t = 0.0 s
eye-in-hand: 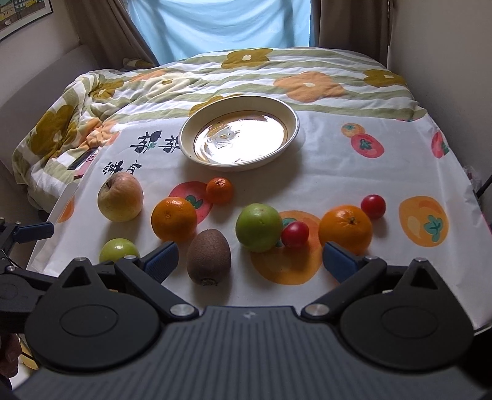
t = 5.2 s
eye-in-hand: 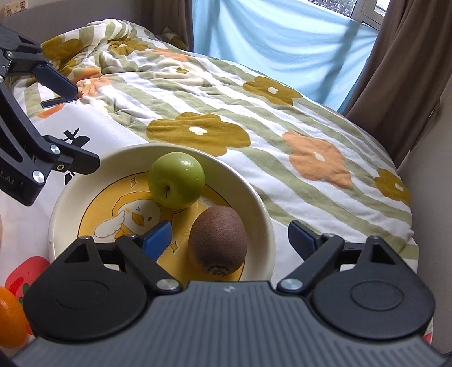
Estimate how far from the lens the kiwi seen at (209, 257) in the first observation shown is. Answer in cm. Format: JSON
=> {"estimate_cm": 22.7}
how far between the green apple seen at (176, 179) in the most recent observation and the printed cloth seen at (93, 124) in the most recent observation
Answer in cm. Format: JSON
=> {"estimate_cm": 20.7}
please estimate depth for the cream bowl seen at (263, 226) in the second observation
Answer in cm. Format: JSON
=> {"estimate_cm": 18.8}
